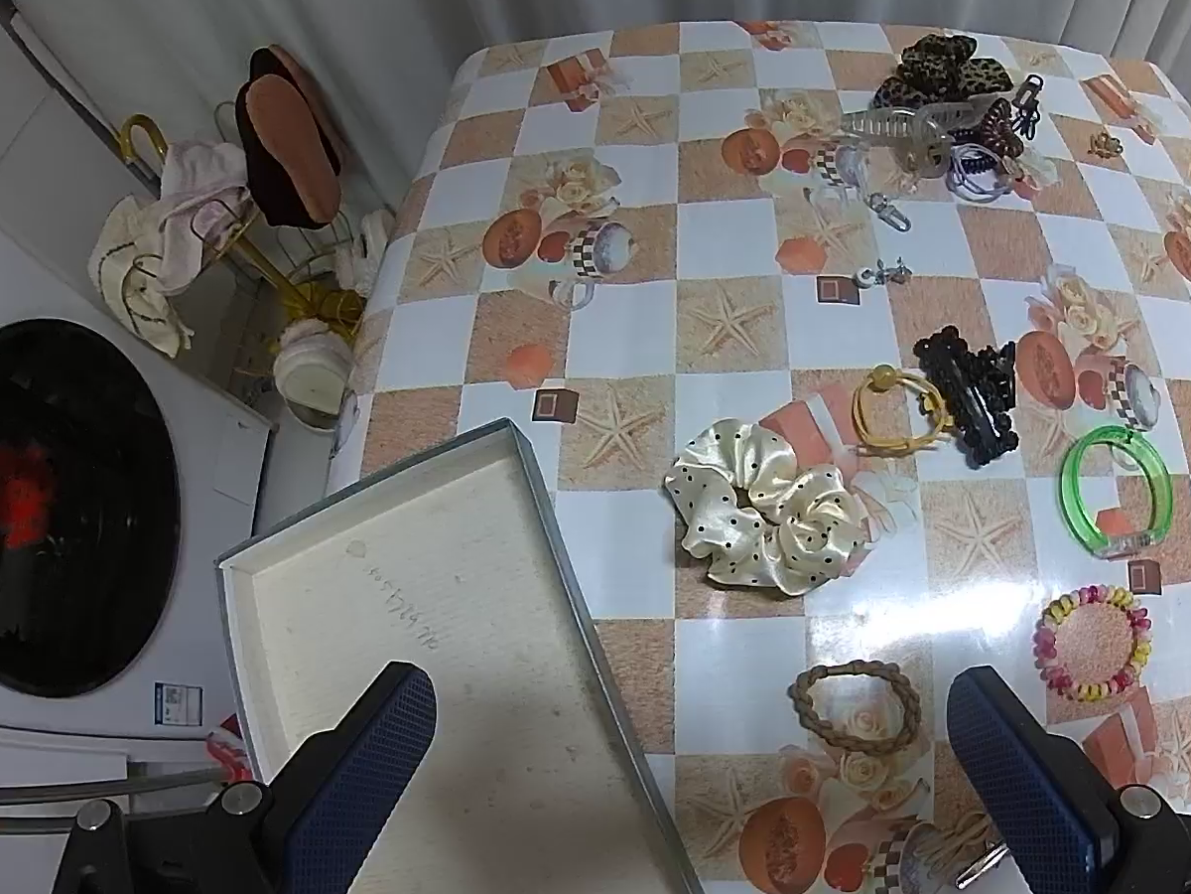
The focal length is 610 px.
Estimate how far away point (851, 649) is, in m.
0.285
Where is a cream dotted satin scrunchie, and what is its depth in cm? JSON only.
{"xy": [793, 536], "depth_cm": 27.0}
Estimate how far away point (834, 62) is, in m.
0.420
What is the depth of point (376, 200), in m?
0.847
